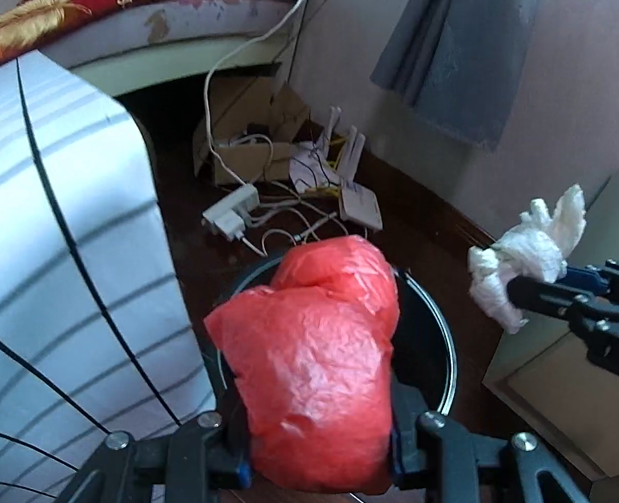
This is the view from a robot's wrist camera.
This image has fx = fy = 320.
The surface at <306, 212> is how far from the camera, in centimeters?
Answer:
74.9 centimeters.
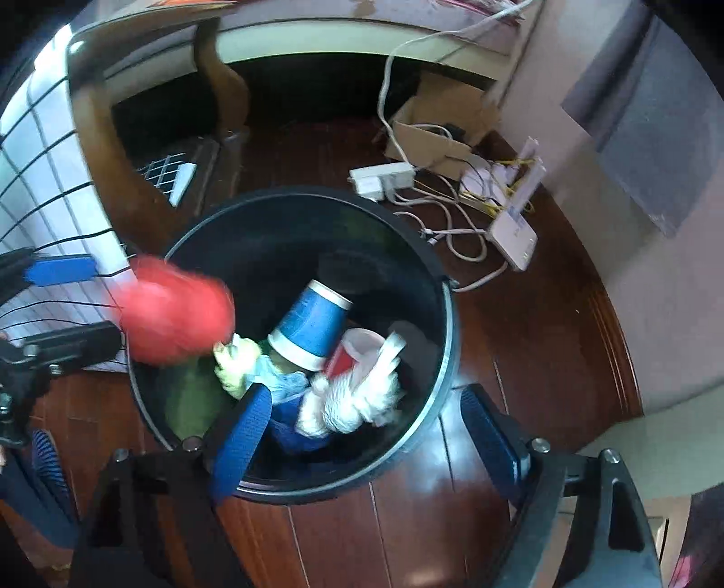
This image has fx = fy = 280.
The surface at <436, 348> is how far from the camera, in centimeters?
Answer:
18.6 centimeters.
